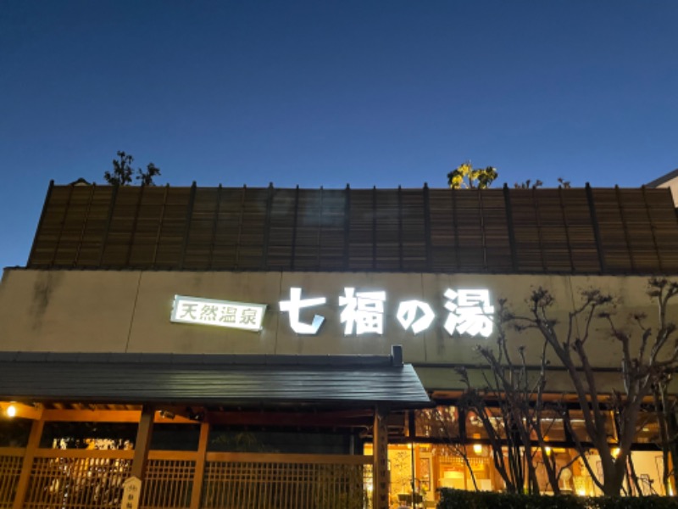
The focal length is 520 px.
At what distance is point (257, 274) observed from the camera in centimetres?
1321

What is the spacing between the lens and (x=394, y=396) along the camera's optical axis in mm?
8547

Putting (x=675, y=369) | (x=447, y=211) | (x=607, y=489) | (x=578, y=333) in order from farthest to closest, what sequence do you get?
(x=447, y=211)
(x=578, y=333)
(x=675, y=369)
(x=607, y=489)

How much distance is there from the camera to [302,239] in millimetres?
13820

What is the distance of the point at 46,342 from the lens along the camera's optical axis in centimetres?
1275

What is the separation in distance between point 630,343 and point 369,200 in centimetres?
733

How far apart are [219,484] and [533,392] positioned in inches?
273

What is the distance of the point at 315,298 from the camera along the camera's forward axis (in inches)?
506

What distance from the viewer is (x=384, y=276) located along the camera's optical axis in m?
13.1

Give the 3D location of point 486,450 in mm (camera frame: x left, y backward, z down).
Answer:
(-3994, -13992, 5330)

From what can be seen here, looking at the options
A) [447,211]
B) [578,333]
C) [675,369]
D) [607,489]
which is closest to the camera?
[607,489]

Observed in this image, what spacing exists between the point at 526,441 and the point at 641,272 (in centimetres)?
724

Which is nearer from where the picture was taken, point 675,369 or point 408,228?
point 675,369

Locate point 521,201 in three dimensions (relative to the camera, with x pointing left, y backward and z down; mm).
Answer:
(-4978, -14039, -1444)

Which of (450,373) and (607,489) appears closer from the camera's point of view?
(607,489)

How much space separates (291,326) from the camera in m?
12.6

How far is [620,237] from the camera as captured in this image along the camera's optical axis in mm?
13484

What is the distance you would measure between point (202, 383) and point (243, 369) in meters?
0.95

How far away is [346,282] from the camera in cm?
1303

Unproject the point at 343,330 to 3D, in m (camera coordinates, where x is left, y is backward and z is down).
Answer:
(-0.11, -12.53, 1.85)

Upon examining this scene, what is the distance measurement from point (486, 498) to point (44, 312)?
1144 centimetres

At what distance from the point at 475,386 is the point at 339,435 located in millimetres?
3449
